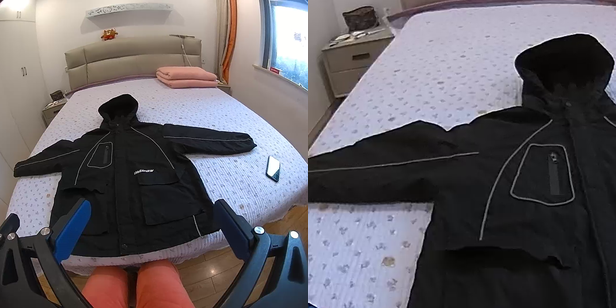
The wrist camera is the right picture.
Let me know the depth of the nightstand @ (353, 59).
It's about 190.0 cm away.
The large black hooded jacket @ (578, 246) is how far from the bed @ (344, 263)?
Just about 34.2 cm.
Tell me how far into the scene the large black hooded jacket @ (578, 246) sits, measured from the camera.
Somewhere near 46.0 cm.
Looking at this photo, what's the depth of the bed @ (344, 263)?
About 50.7 cm.
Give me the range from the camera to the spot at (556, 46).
Approximately 84.2 cm.
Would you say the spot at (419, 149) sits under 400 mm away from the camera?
No.
